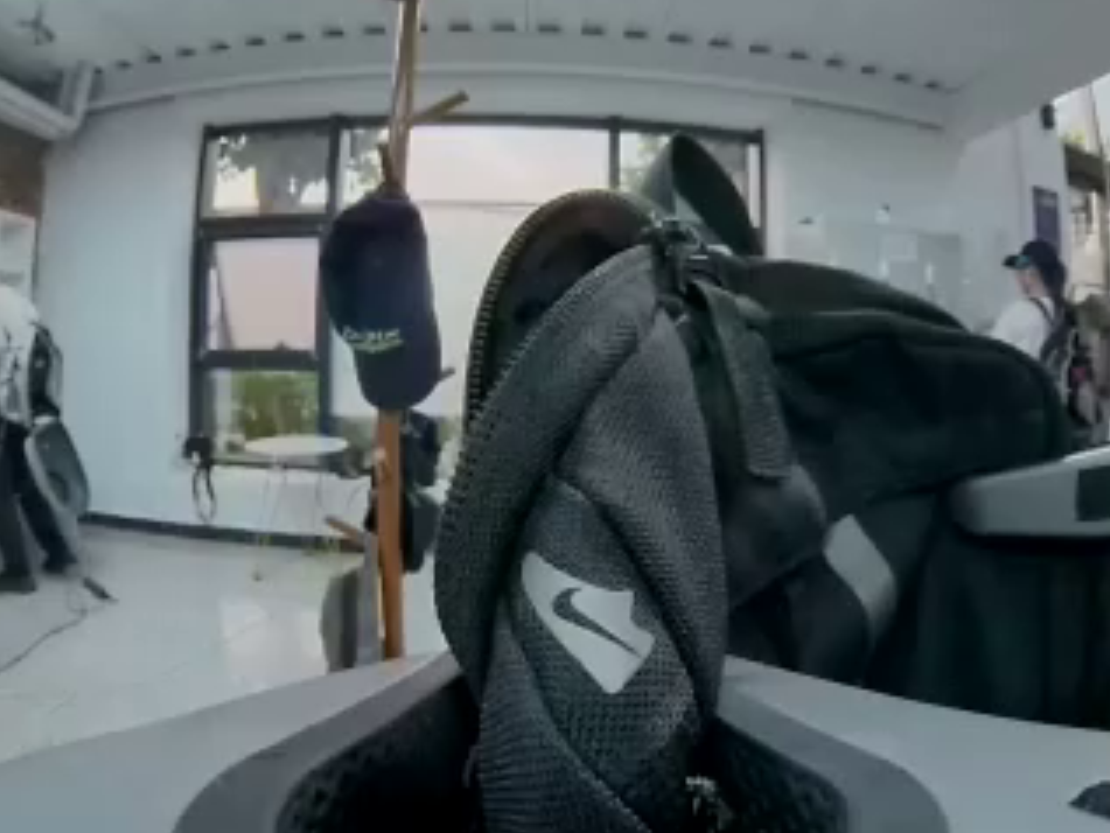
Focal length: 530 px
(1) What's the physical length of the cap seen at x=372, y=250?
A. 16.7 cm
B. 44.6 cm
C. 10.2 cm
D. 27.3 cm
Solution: D
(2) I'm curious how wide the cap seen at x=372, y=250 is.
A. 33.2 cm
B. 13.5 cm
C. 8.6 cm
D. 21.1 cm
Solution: B
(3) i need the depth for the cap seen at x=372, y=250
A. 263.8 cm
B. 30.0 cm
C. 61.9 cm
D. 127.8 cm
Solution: C
